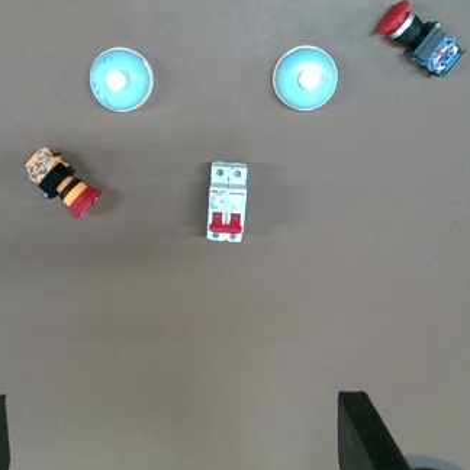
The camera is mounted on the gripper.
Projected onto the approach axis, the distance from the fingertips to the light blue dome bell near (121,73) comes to 39.2 centimetres.
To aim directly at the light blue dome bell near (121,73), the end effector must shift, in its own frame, up.
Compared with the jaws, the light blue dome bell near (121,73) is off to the left.
